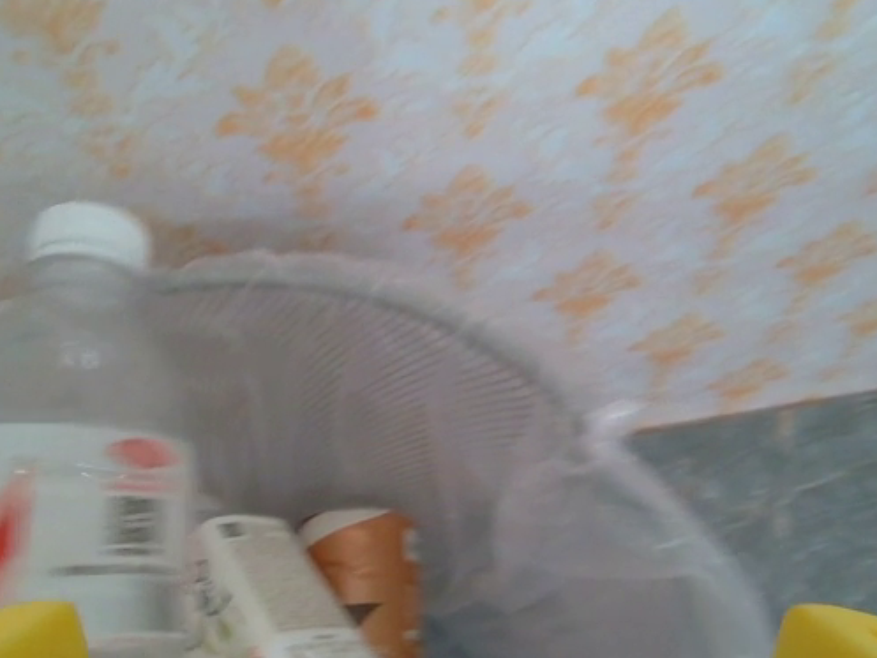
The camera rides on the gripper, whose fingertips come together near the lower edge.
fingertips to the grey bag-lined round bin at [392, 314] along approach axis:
14.1 centimetres
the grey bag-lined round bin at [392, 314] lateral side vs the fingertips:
left
